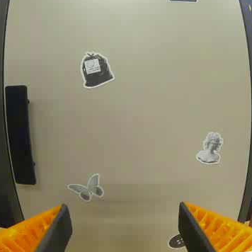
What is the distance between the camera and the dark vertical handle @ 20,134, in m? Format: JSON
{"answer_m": 0.267}
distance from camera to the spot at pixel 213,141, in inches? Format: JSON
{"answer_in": 11.7}
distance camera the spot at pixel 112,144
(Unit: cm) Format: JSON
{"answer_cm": 29.2}
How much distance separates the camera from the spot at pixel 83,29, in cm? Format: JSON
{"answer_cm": 26.9}
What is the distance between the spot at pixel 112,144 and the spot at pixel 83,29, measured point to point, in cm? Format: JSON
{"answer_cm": 17.2}
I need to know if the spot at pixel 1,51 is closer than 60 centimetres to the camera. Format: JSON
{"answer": true}
